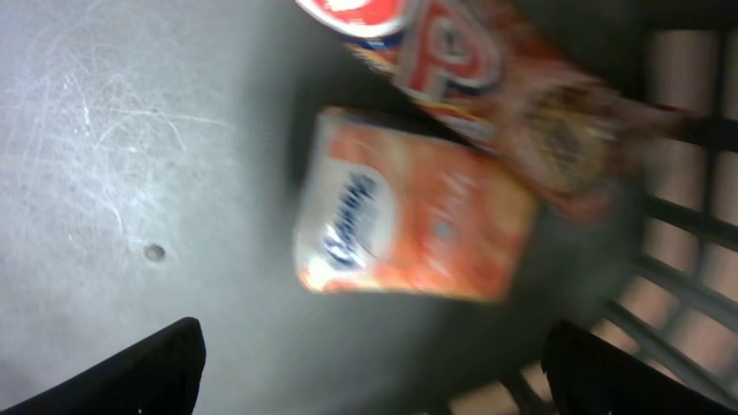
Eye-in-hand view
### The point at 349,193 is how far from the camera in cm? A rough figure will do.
11

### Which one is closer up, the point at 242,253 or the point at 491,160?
point at 491,160

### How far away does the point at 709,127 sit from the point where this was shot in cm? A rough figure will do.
12

